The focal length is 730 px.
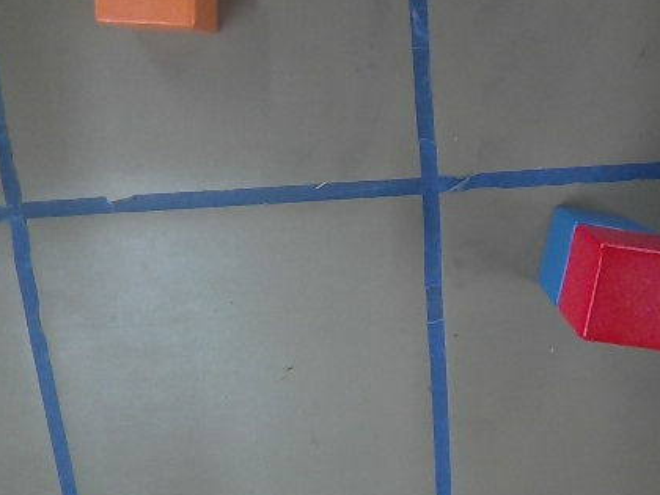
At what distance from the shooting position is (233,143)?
0.433m

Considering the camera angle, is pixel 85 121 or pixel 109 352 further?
pixel 109 352

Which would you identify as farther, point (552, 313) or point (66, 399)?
point (66, 399)

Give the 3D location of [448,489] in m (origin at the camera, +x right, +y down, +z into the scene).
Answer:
(0.078, 0.159, 0.468)

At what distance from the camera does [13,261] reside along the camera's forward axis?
459 mm

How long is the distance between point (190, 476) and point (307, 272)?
0.159m

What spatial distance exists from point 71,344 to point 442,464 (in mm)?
246

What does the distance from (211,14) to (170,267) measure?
148 millimetres

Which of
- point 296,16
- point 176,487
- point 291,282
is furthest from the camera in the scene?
point 176,487

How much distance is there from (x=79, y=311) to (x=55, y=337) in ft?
0.076

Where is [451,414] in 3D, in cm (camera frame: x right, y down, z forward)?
(7.7, 10.6, 45.7)

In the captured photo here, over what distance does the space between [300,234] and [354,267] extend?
0.037 meters

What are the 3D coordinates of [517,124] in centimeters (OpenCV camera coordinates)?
(10.8, -7.0, 41.6)

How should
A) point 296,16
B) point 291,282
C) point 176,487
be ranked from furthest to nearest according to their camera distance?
point 176,487 > point 291,282 > point 296,16

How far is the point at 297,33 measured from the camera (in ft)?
1.367

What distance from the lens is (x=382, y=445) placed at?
46.5 centimetres

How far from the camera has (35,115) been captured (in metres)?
0.439

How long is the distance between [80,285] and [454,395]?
0.240 m

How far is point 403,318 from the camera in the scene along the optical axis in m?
0.446

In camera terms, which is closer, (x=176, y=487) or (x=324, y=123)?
(x=324, y=123)

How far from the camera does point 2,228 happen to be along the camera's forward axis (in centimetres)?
45.5

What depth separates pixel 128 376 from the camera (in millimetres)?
469

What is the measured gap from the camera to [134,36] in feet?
1.394
